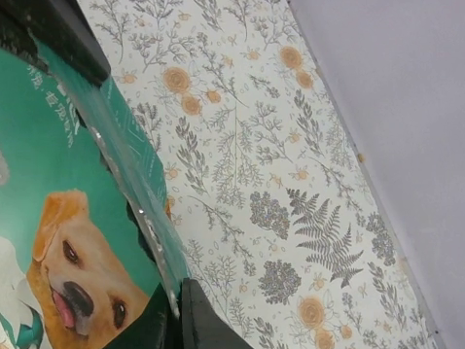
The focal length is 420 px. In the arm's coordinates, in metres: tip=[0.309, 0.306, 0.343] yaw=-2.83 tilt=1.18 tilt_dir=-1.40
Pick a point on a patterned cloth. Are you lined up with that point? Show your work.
Patterned cloth: pixel (295, 261)
Going straight down, the gripper lands at: (83, 334)
Error right in the image ~ 0.272 m
Error up in the image ~ 0.100 m
Image right, in the arm's axes = (cos(yaw), sin(yaw)) = (cos(-2.83), sin(-2.83)) = (-0.952, -0.307)
Image up, in the arm's axes = (-sin(yaw), cos(yaw)) = (0.307, -0.952)
Move = error right * image right + error up * image up = 0.272 * (-0.952, -0.307) + 0.100 * (0.307, -0.952) = (-0.228, -0.179) m
New position = tip + move = (0.309, 0.306) + (-0.228, -0.179) = (0.081, 0.127) m
Length of the move = sqrt((-0.228)**2 + (-0.179)**2) = 0.290 m
Lined up (within 0.02 m)? 0.290 >= 0.02, so no
